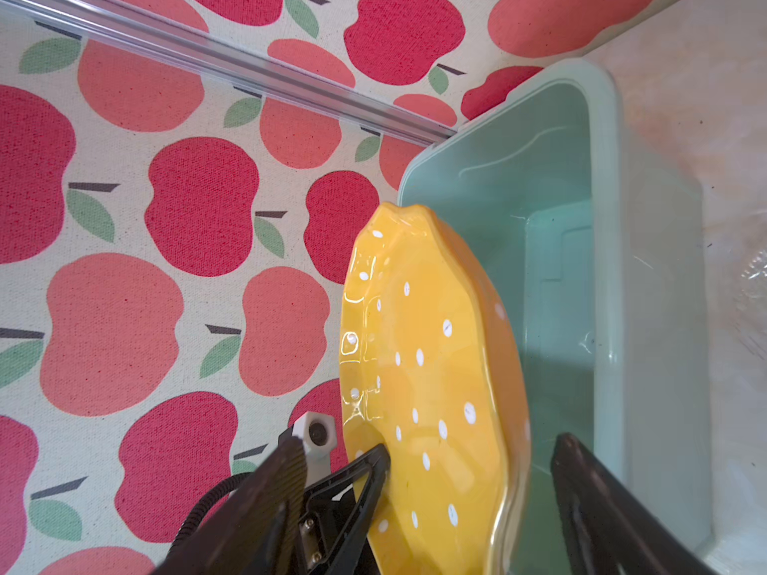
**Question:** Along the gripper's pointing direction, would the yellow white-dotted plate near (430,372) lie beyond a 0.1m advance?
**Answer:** No.

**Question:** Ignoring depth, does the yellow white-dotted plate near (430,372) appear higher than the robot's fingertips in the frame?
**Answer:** Yes.

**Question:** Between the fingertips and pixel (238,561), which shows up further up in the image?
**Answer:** The fingertips.

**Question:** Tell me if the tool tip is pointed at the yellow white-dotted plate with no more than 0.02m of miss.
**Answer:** No.

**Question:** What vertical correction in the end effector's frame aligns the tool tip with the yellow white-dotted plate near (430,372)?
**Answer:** 0.038m down.

